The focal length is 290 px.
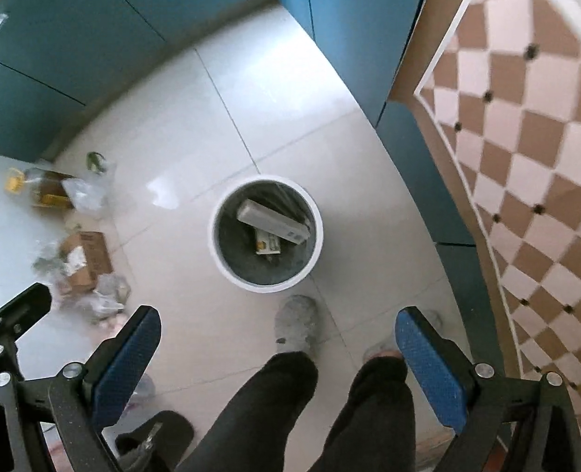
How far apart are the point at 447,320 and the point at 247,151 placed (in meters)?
0.830

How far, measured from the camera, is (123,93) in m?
0.927

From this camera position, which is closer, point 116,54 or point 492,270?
point 492,270

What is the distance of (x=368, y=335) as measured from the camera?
32.63 inches

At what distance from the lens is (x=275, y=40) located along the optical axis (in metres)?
0.838

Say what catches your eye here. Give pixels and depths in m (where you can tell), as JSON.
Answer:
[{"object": "yellow cap", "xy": [14, 180]}, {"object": "cardboard box", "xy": [86, 259], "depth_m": 0.790}, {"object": "white round bin", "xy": [265, 235], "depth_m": 0.767}]

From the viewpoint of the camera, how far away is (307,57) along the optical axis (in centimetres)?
82.3

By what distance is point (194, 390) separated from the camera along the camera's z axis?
899 mm

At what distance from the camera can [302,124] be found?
0.838 metres

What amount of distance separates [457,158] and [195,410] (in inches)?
43.69

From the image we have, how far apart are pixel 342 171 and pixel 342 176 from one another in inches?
0.66

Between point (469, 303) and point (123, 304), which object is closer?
point (469, 303)

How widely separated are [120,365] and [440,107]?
0.398 meters

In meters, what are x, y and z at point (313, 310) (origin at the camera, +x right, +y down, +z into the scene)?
(0.068, 0.215, 0.818)

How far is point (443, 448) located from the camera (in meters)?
0.773

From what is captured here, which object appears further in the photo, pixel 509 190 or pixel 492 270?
pixel 492 270

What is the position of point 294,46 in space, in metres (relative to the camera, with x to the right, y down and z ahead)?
(0.020, -0.641, 0.827)

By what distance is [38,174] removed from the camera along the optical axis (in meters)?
0.811
